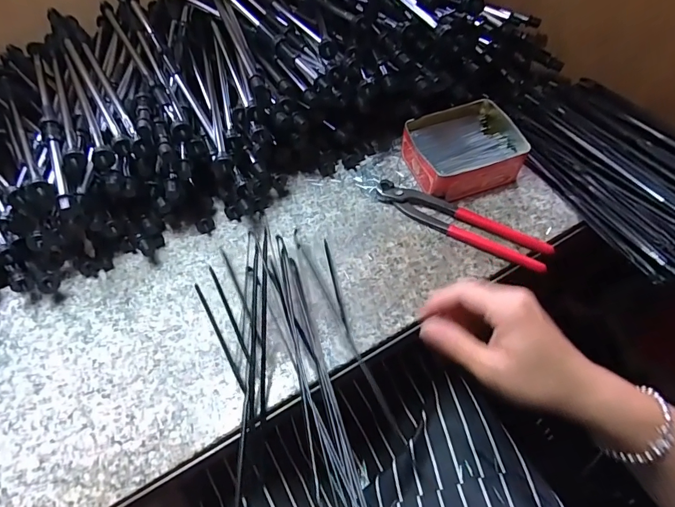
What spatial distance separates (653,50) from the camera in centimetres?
50.8

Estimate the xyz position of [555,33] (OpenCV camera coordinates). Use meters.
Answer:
(0.315, -0.317, 0.596)

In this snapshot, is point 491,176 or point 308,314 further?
point 491,176

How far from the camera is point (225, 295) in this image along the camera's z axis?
0.43 m

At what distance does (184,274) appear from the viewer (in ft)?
1.45

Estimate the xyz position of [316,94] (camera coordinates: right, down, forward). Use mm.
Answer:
(-23, -171, 442)

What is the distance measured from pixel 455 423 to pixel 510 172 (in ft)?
1.01

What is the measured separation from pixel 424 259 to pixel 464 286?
0.15 m

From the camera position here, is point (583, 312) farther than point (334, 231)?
Yes

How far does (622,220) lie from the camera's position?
442mm

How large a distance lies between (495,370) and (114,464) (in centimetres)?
31.9

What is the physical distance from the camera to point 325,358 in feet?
1.28

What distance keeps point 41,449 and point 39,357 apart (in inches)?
3.45

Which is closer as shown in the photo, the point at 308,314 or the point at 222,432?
the point at 222,432

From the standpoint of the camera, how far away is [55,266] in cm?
42.4

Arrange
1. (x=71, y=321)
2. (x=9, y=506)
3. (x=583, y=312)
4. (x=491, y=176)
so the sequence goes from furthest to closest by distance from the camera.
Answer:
(x=583, y=312) > (x=491, y=176) > (x=71, y=321) > (x=9, y=506)

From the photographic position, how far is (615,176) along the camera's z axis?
1.526 feet

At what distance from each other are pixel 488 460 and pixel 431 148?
367mm

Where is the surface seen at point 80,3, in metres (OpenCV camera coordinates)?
(-0.351, -0.341, 0.564)

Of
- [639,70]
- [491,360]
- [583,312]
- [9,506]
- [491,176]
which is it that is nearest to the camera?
[491,360]

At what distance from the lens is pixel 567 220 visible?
46.9 centimetres

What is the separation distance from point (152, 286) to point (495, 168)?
0.40 meters

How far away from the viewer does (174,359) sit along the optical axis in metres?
0.39
